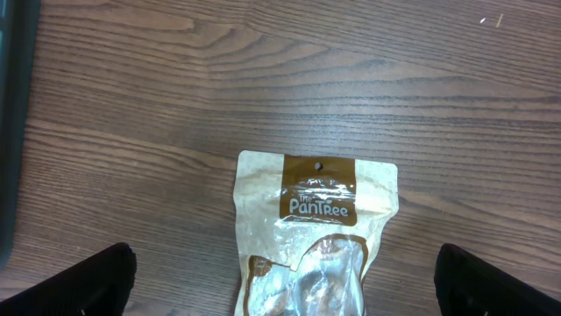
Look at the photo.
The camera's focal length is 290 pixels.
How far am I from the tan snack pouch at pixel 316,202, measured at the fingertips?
16.8 cm
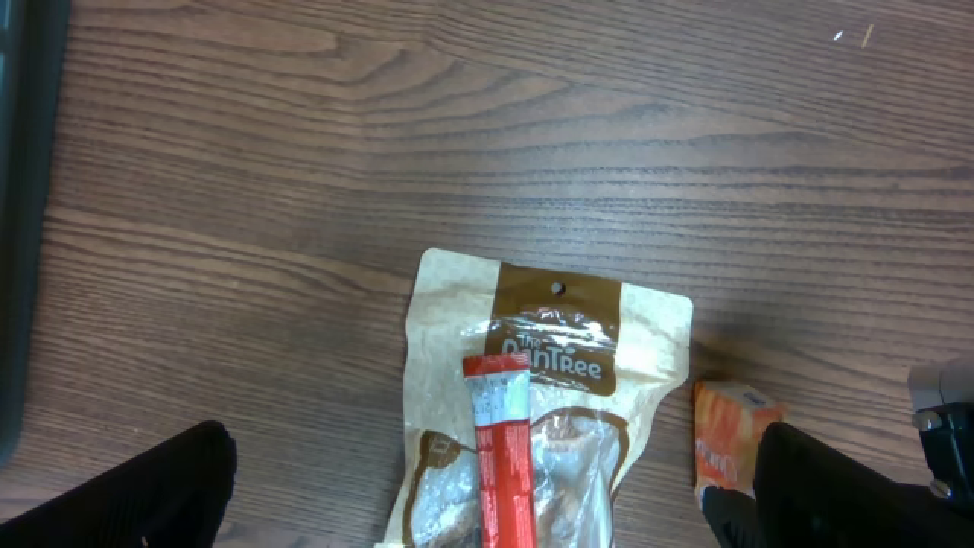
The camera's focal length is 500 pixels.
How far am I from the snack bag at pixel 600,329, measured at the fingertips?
18.0 cm
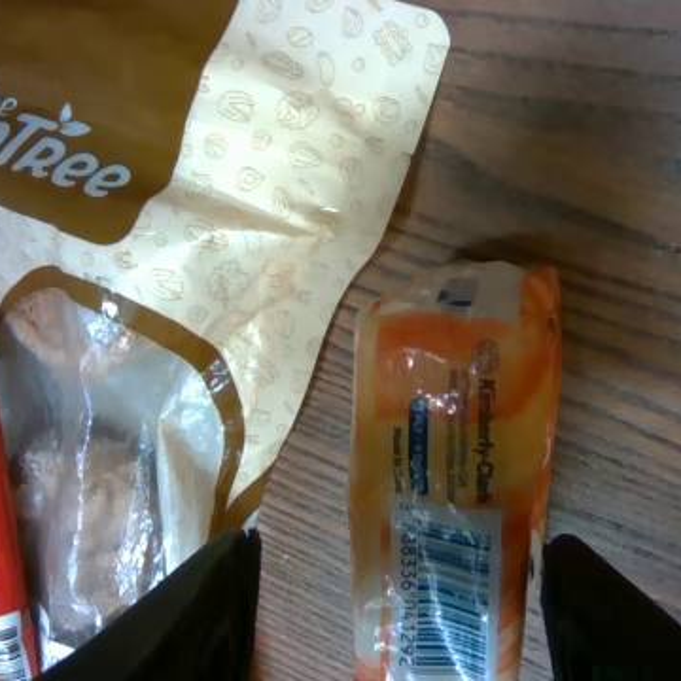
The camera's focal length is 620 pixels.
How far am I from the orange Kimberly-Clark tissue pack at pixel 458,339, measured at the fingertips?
3.9 cm
